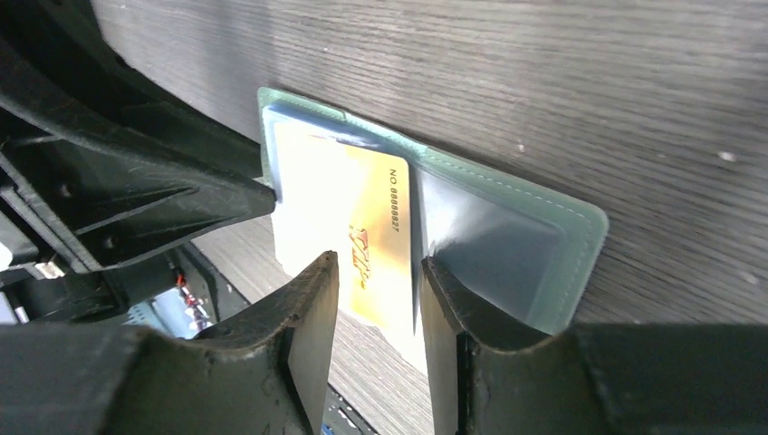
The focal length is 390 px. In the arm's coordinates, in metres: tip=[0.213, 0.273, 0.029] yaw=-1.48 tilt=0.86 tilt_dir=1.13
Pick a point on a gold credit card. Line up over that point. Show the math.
Gold credit card: at (376, 226)
Spot straight below the gripper: (393, 255)
Offset right in the image: about -0.008 m
Offset up in the image: about 0.010 m
Image right, in the arm's axes = (cos(yaw), sin(yaw)) = (cos(-1.48), sin(-1.48)) = (0.091, -0.996)
Image up, in the arm's axes = (-sin(yaw), cos(yaw)) = (0.996, 0.091)
Move = offset right * image right + offset up * image up = -0.008 * (0.091, -0.996) + 0.010 * (0.996, 0.091) = (0.009, 0.009) m
Goal = tip + move = (0.213, 0.273) + (0.009, 0.009) = (0.222, 0.282) m
Distance to move = sqrt(0.009^2 + 0.009^2) = 0.013 m
Lined up before the move (within 0.02 m)? 0.013 < 0.02, so yes
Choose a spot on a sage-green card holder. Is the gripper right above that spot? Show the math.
Sage-green card holder: at (580, 226)
Spot straight below the gripper: (393, 255)
Offset right in the image: about 0.061 m
Offset up in the image: about 0.034 m
Image right, in the arm's axes = (cos(yaw), sin(yaw)) = (cos(-1.48), sin(-1.48)) = (0.091, -0.996)
Image up, in the arm's axes = (-sin(yaw), cos(yaw)) = (0.996, 0.091)
Move = offset right * image right + offset up * image up = 0.061 * (0.091, -0.996) + 0.034 * (0.996, 0.091) = (0.039, -0.058) m
Goal = tip + move = (0.213, 0.273) + (0.039, -0.058) = (0.252, 0.215) m
Distance to move = sqrt(0.039^2 + (-0.058)^2) = 0.070 m
Lined up (within 0.02 m)? 0.070 >= 0.02, so no
